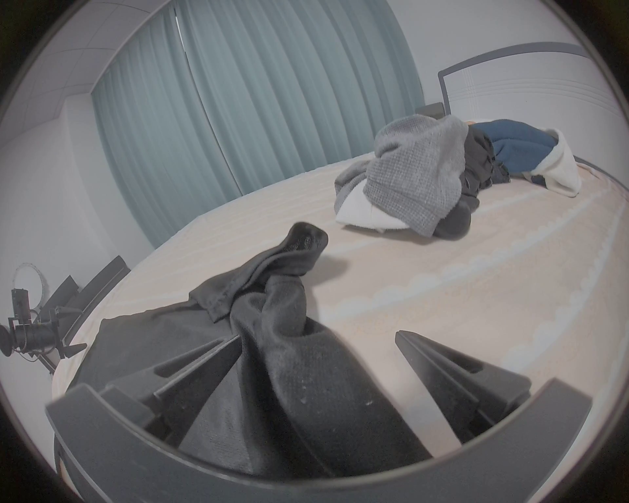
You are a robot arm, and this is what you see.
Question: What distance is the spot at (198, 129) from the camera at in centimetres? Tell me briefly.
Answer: About 111.0 centimetres.

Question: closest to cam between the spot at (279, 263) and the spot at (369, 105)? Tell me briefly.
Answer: That would be the spot at (279, 263).

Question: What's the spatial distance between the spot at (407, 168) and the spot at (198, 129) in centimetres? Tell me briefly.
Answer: approx 178.8 centimetres

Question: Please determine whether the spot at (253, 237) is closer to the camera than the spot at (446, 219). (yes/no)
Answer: no

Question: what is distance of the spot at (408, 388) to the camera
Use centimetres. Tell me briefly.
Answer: It's 6.6 centimetres away.

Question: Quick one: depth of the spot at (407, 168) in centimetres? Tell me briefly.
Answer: Maybe 12.9 centimetres.

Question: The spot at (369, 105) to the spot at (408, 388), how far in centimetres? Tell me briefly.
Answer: They're about 157.5 centimetres apart.

